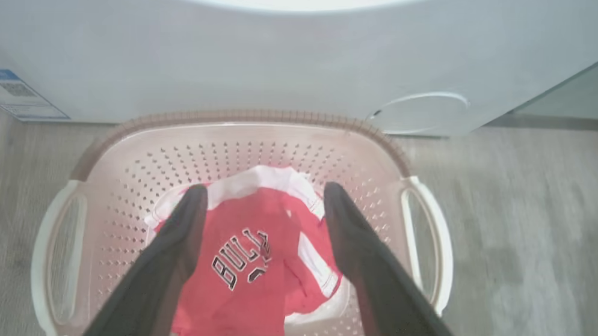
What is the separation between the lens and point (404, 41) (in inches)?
9.50

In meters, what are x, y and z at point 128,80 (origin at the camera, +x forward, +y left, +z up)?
(0.275, 0.166, 0.086)

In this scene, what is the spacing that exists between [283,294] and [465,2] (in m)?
0.27

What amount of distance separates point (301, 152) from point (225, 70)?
11.4 centimetres

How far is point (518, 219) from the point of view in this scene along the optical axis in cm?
45.3

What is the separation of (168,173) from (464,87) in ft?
1.08

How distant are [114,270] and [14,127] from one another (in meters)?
0.30

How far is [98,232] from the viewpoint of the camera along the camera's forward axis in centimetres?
26.4

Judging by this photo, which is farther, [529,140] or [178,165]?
[529,140]

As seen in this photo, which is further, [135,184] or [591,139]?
[591,139]

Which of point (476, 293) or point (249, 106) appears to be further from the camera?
point (476, 293)

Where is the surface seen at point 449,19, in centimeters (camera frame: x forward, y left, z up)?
(22.0, -10.8, 10.7)

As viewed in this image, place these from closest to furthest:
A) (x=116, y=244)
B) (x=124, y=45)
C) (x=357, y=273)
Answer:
(x=357, y=273), (x=124, y=45), (x=116, y=244)

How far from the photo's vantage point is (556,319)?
409mm

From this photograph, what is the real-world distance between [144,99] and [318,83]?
189mm

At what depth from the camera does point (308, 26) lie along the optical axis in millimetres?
221

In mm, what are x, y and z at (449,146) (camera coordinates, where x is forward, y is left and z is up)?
(478, -235, 34)

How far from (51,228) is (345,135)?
0.26 metres

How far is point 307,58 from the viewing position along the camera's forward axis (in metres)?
0.26

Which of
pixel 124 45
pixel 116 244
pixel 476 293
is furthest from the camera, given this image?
pixel 476 293

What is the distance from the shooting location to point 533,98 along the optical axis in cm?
36.0

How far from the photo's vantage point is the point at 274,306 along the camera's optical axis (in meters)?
0.26

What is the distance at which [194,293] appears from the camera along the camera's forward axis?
0.23 meters
